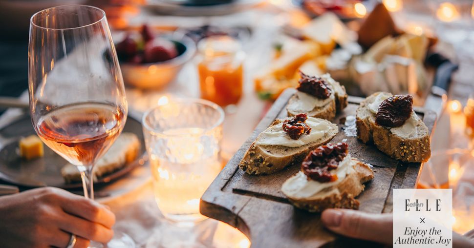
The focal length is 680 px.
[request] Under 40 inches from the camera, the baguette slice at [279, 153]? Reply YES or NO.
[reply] YES
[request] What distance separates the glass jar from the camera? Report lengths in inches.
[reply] Somewhere near 33.8 inches.
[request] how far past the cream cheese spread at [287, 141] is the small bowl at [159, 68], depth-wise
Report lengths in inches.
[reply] 12.4 inches, approximately.
